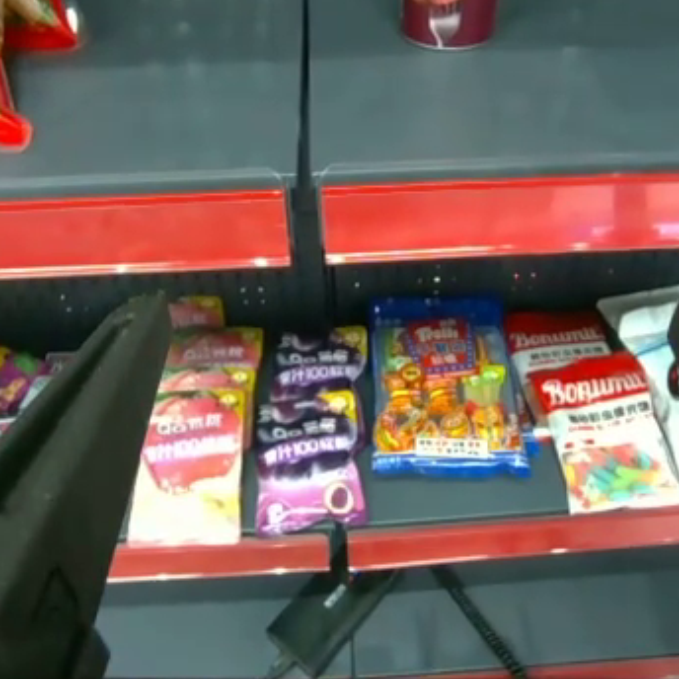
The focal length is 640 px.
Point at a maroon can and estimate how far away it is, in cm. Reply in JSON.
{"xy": [462, 20], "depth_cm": 39.9}
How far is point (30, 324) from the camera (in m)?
0.801
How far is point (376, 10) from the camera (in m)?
0.453
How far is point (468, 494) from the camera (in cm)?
61.9
